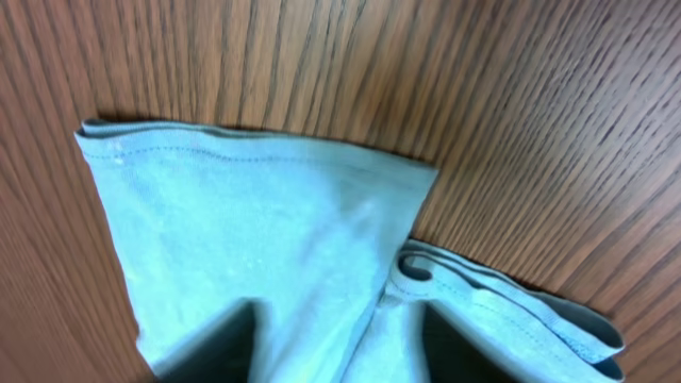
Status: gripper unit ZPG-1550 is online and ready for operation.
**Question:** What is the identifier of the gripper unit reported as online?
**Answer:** The identifier of the gripper unit is ZPG-1550.

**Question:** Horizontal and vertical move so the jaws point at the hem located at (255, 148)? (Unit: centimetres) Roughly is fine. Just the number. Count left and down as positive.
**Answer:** (+3, -3)

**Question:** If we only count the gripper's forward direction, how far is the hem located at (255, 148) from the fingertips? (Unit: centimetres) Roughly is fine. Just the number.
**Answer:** 6

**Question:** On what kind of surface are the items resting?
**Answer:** A brown wood-grain surface

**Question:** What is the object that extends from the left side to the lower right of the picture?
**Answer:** It is a piece of light blue fabric with stitched edges.

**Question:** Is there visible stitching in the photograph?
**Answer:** Yes, a line of stitching is visible.

